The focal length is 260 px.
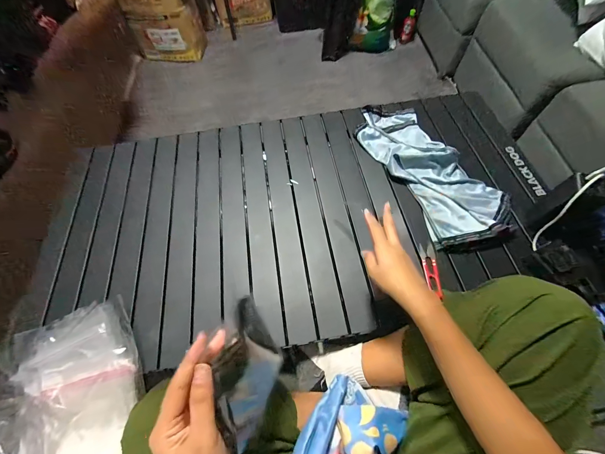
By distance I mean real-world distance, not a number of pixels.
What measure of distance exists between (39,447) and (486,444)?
656 millimetres

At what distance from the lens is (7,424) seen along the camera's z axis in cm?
43.9

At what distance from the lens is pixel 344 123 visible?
2.393 feet

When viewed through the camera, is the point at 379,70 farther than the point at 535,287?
Yes

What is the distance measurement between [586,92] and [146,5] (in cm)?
195.4

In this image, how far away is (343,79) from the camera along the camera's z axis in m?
1.66

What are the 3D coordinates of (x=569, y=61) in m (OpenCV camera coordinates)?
(0.875, -0.541, 0.862)

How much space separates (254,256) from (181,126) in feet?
3.53

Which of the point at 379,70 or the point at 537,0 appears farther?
the point at 379,70

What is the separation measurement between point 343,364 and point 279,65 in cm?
169.8

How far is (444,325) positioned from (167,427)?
1.000 feet

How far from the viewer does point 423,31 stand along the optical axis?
148.5cm

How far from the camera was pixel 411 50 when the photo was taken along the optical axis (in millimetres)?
1485

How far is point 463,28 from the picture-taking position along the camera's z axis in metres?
1.25

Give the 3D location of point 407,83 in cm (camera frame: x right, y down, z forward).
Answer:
(61.0, -83.6, 153.6)

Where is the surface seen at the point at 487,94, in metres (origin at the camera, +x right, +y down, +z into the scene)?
(0.819, -0.590, 1.169)

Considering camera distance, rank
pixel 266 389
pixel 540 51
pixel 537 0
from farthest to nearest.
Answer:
1. pixel 537 0
2. pixel 540 51
3. pixel 266 389

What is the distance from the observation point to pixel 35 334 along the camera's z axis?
0.48 meters

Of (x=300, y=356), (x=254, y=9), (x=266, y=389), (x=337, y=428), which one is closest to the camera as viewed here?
(x=266, y=389)

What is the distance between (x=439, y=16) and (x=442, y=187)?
1.32 metres

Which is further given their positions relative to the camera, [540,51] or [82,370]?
[540,51]

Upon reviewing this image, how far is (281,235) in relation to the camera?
1.891 feet

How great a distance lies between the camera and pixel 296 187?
2.110 feet
